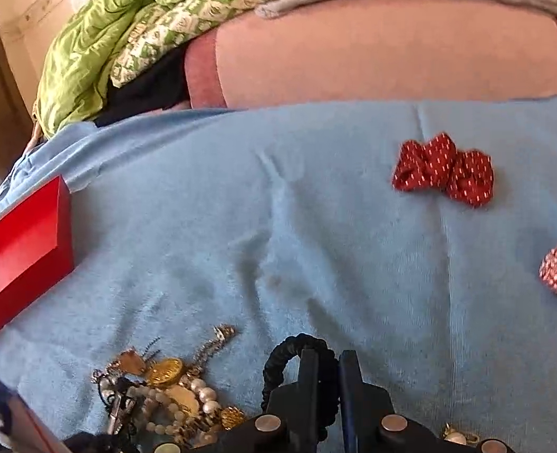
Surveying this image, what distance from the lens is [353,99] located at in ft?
1.655

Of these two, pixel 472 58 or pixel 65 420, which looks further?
pixel 472 58

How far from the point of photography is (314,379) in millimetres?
95

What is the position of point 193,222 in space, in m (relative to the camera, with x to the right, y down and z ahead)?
(-0.081, -0.006, 0.303)

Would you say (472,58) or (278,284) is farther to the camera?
(472,58)

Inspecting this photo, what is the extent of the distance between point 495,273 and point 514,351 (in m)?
0.060

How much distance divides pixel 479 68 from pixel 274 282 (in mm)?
486

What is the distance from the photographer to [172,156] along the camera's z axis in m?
0.444

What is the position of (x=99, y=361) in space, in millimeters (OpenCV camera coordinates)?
(-138, 93, 200)

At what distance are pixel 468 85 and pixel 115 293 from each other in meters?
0.565

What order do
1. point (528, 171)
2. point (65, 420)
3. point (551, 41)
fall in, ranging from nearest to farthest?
1. point (65, 420)
2. point (528, 171)
3. point (551, 41)

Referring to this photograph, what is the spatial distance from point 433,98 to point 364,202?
32.9cm

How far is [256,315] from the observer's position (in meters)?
0.204

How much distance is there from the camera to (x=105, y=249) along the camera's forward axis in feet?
1.007

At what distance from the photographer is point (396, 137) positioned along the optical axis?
1.144ft

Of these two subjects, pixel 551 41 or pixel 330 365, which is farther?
pixel 551 41

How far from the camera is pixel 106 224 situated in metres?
0.347

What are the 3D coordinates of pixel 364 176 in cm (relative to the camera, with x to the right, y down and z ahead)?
(8.0, -4.8, 29.6)

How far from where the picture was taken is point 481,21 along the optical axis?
383 millimetres

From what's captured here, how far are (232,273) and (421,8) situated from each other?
51.0 centimetres

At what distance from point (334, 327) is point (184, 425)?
0.106 m

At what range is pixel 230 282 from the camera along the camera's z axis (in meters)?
0.232

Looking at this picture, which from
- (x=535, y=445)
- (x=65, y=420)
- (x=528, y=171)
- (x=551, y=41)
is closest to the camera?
(x=535, y=445)
